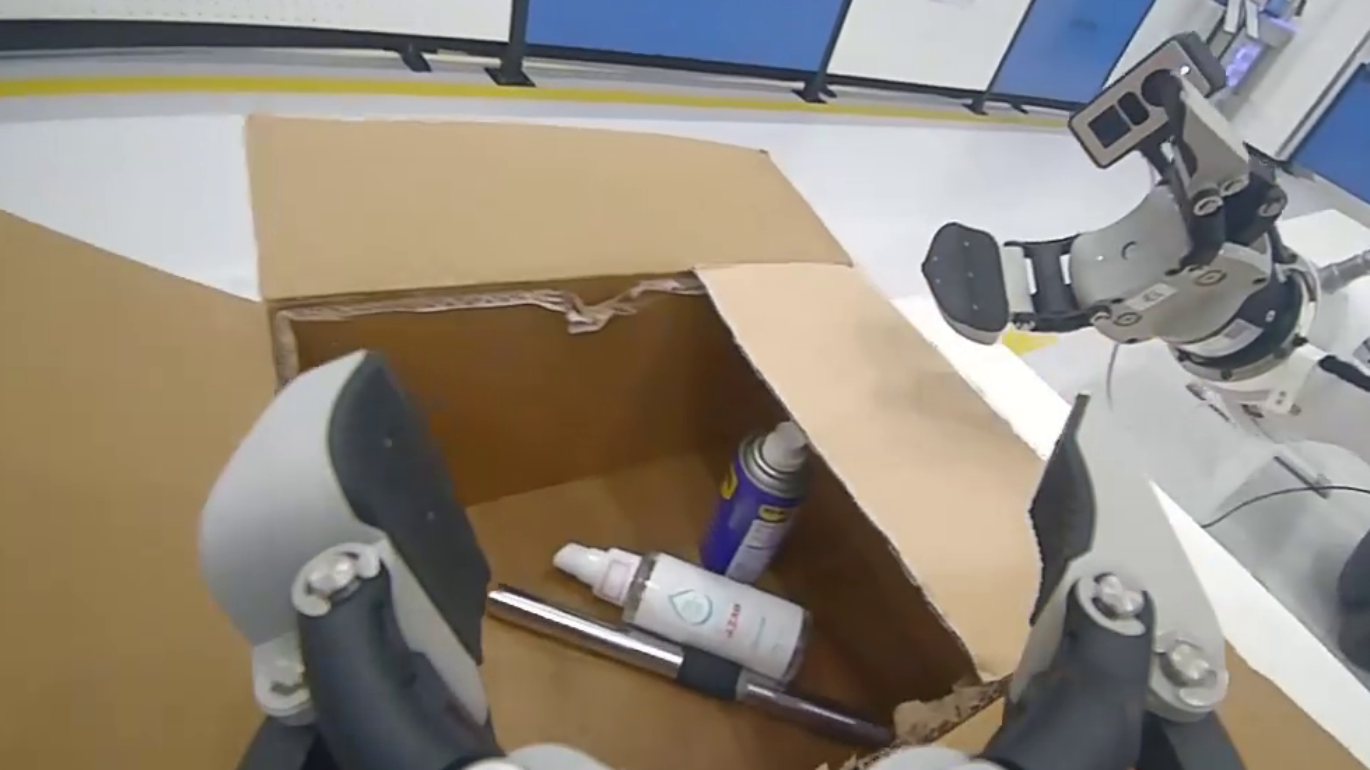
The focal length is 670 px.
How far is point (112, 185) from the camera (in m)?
1.38
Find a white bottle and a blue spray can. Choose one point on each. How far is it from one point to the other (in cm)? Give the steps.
White bottle: at (675, 599), depth ≈ 35.2 cm
Blue spray can: at (768, 472), depth ≈ 34.3 cm
Offset across the image ≈ 8.5 cm
Depth offset = 35.2 - 34.3 = 0.9 cm
Total distance = √(offset across the image² + depth offset²) = √(8.5² + 0.9²) = 8.5 cm
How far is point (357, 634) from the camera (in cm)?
7.3
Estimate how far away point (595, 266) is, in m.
0.33
